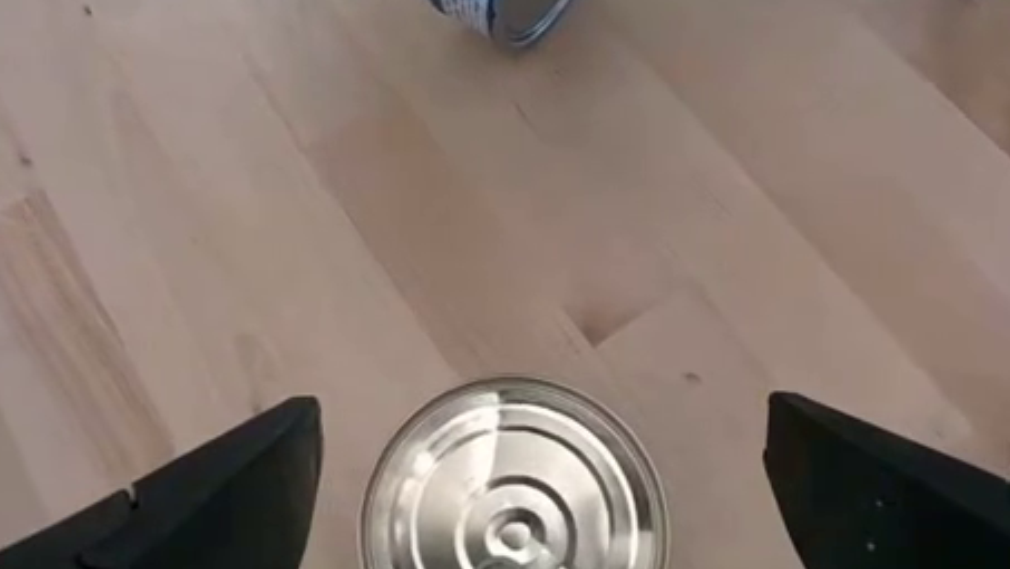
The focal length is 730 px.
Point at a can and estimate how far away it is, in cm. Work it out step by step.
Location: (513, 529)
Opposite edges: (360, 538), (667, 538)
Size in pixels = 667 − 360 = 307 px
True size ≈ 8.5 cm
Distance from the camera = focal length × true size ÷ size in pixels = 730 × 8.5 ÷ 307 = 20.2 cm
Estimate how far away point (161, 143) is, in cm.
29.4
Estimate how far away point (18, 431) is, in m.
0.253
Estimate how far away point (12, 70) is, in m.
0.307
